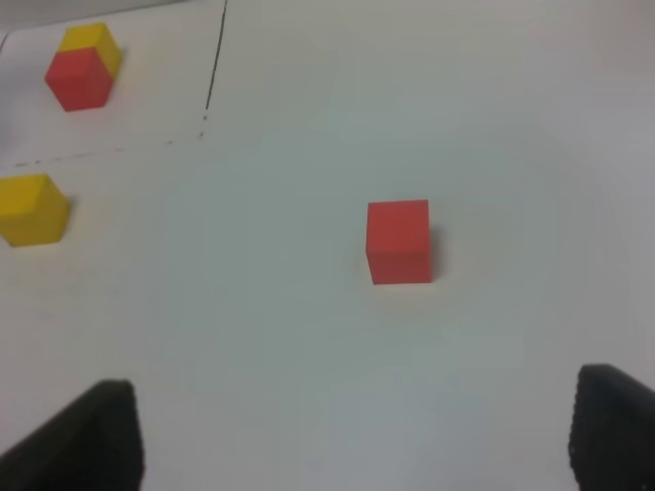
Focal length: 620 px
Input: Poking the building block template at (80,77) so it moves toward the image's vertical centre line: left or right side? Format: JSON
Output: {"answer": "left"}
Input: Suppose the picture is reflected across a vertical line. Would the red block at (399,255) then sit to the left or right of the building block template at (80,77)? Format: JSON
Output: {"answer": "left"}
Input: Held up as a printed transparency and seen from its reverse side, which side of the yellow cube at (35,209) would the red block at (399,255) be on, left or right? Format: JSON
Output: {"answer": "left"}
